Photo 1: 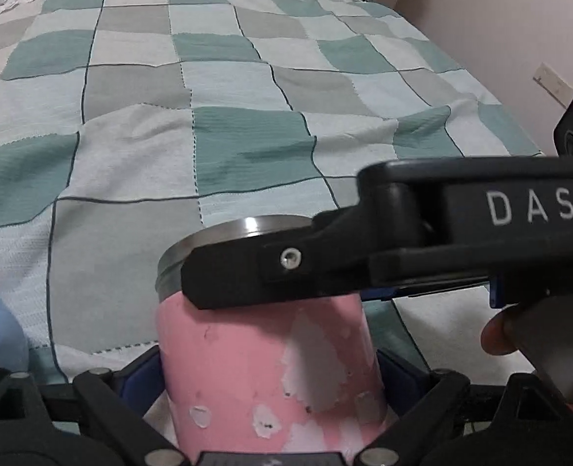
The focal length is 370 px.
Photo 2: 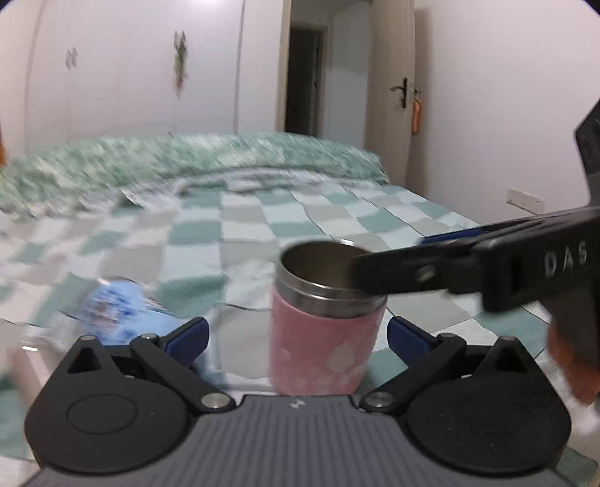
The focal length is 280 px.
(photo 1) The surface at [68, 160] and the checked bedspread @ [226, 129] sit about 13 cm from each other.
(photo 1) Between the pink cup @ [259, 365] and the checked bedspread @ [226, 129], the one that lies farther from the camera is the checked bedspread.
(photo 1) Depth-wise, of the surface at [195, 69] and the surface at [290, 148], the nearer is the surface at [290, 148].
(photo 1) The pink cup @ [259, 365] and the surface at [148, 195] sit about 17 cm from each other.
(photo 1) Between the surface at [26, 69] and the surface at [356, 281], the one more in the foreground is the surface at [356, 281].
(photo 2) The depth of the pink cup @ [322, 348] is 16 cm.
